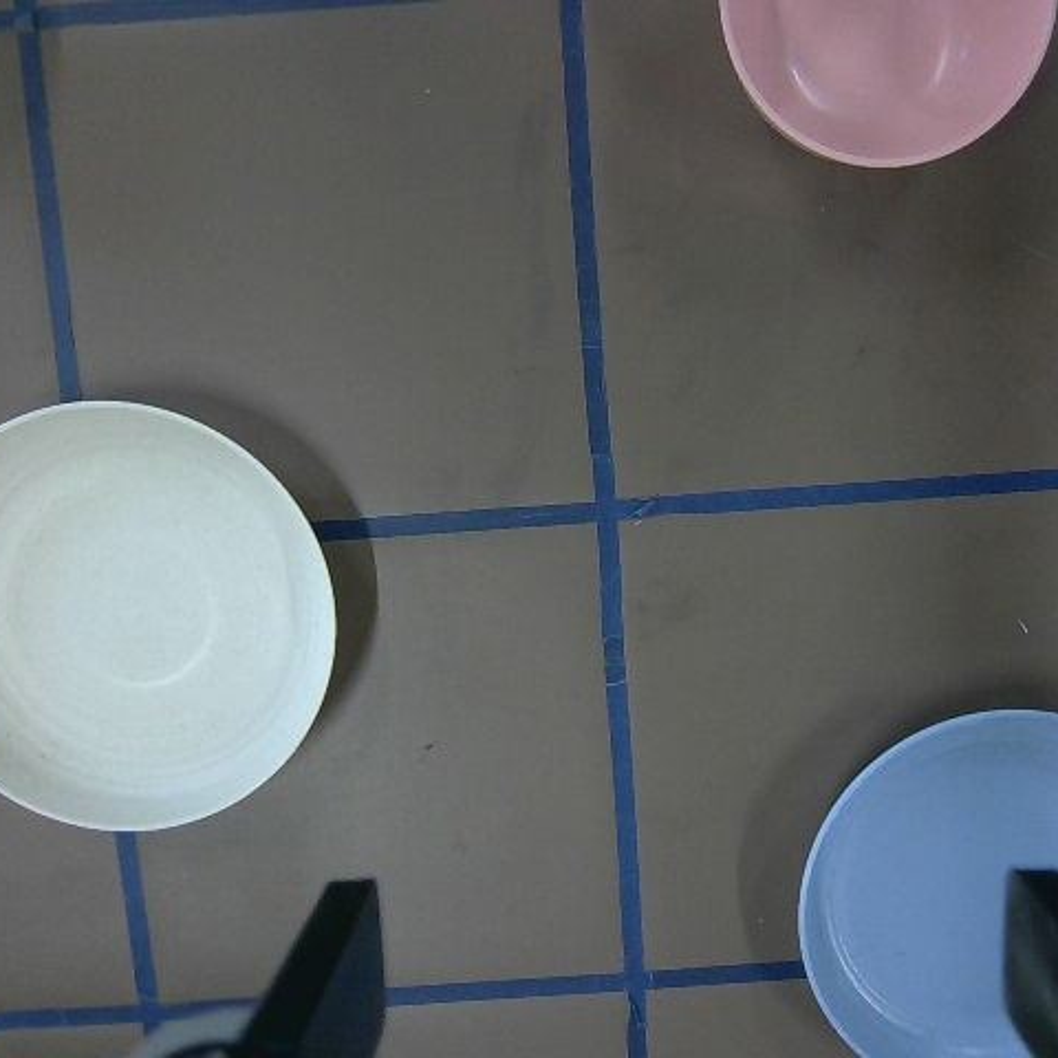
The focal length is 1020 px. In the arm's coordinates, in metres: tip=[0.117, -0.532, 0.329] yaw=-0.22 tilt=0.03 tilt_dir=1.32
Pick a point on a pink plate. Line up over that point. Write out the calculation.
Pink plate: pixel (873, 82)
Where the gripper would land: (638, 602)
Gap right in the picture ≈ 0.109 m
Gap up in the picture ≈ 0.236 m
Picture right, in the arm's axes = (cos(yaw), sin(yaw)) = (cos(-0.22), sin(-0.22)) = (0.976, -0.218)
Picture up, in the arm's axes = (-sin(yaw), cos(yaw)) = (0.218, 0.976)
Move = gap right × picture right + gap up × picture up = 0.109 × (0.976, -0.218) + 0.236 × (0.218, 0.976) = (0.158, 0.207) m
Target = tip + move = (0.117, -0.532) + (0.158, 0.207) = (0.275, -0.325) m
Distance to move = √(0.158² + 0.207²) = 0.260 m
Lined up to begin with (within 0.02 m)? 0.260 ≥ 0.02, so no
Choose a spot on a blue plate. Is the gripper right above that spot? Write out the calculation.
Blue plate: pixel (986, 794)
Where the gripper would land: (638, 602)
Gap right in the picture ≈ 0.171 m
Gap up in the picture ≈ -0.099 m
Picture right, in the arm's axes = (cos(yaw), sin(yaw)) = (cos(-0.22), sin(-0.22)) = (0.976, -0.218)
Picture up, in the arm's axes = (-sin(yaw), cos(yaw)) = (0.218, 0.976)
Move = gap right × picture right + gap up × picture up = 0.171 × (0.976, -0.218) + (-0.099) × (0.218, 0.976) = (0.145, -0.134) m
Target = tip + move = (0.117, -0.532) + (0.145, -0.134) = (0.262, -0.666) m
Distance to move = √(0.145² + (-0.134)²) = 0.197 m
Lined up (within 0.02 m)? 0.197 ≥ 0.02, so no
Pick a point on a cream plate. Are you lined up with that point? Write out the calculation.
Cream plate: pixel (117, 616)
Where the gripper would land: (638, 602)
Gap right in the picture ≈ -0.249 m
Gap up in the picture ≈ -0.001 m
Picture right, in the arm's axes = (cos(yaw), sin(yaw)) = (cos(-0.22), sin(-0.22)) = (0.976, -0.218)
Picture up, in the arm's axes = (-sin(yaw), cos(yaw)) = (0.218, 0.976)
Move = gap right × picture right + gap up × picture up = -0.249 × (0.976, -0.218) + (-0.001) × (0.218, 0.976) = (-0.243, 0.053) m
Target = tip + move = (0.117, -0.532) + (-0.243, 0.053) = (-0.126, -0.479) m
Distance to move = √((-0.243)² + 0.053²) = 0.249 m
Lined up (within 0.02 m)? 0.249 ≥ 0.02, so no
